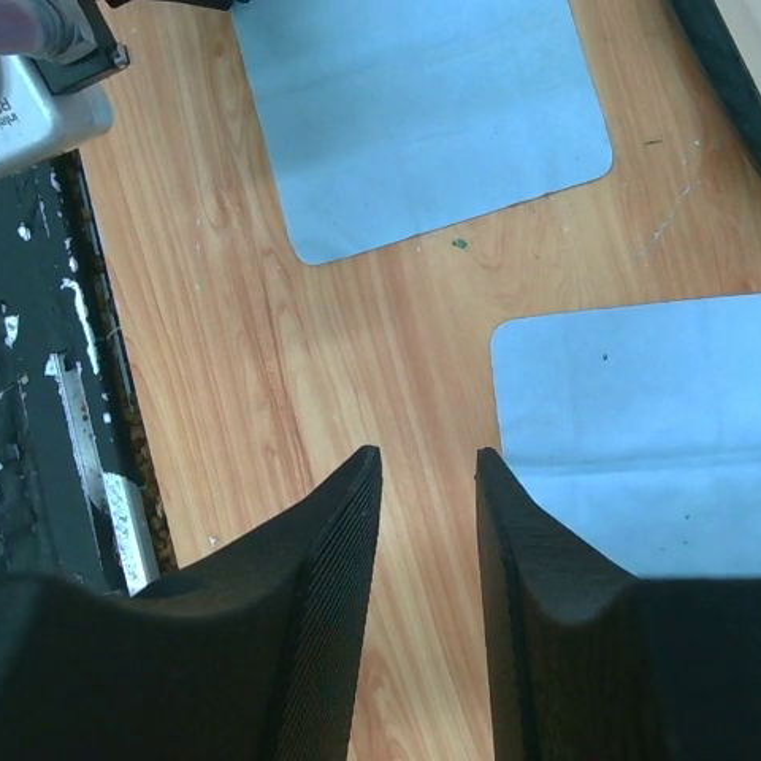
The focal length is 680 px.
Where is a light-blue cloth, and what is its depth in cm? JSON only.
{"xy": [428, 103], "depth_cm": 28.5}
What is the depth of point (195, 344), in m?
0.297
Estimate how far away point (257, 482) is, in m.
0.293
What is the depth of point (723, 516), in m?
0.271
